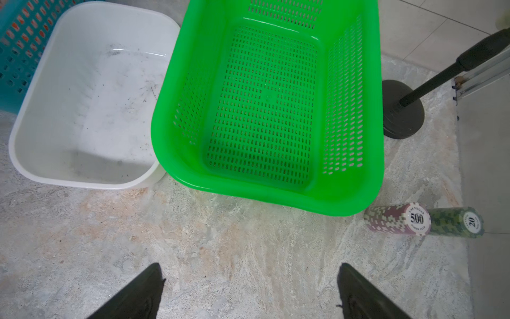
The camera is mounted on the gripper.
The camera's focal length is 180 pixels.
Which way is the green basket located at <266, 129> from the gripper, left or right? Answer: right
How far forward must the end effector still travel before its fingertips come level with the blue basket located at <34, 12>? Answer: 249 mm
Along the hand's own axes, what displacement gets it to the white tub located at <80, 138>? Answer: 252 mm to the left, then 6 mm up, then 194 mm forward
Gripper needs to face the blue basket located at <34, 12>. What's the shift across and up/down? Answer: 298 mm to the left, then 159 mm up
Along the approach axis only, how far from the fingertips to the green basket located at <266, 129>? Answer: 239 mm
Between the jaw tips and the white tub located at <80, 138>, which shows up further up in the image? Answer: the white tub located at <80, 138>
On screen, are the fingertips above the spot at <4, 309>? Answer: yes
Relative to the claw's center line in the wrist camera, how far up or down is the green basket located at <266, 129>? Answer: 8 mm up
